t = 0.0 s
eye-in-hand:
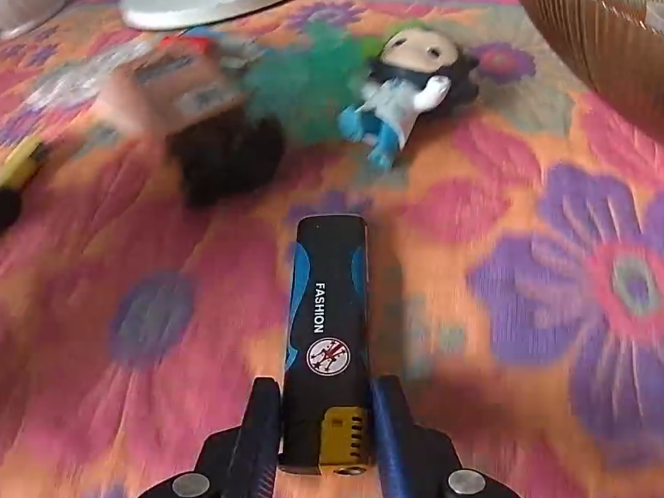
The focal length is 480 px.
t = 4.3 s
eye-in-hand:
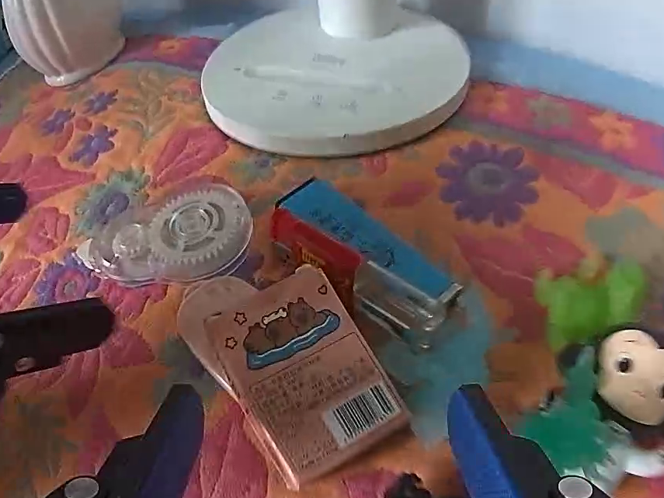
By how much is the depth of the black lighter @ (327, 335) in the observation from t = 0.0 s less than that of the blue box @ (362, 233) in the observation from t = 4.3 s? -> 4.3 centimeters.
